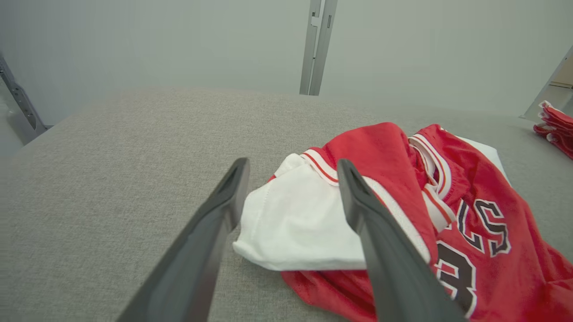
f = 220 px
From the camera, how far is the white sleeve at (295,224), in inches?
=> About 6.6 inches.
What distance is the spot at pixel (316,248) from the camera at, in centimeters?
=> About 15.1 centimeters.
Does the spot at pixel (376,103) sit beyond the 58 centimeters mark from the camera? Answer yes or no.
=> No.
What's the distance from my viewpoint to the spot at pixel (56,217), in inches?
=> About 7.6 inches.
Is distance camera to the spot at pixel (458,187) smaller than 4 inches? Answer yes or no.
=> No.
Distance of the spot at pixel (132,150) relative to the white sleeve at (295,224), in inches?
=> About 9.3 inches.
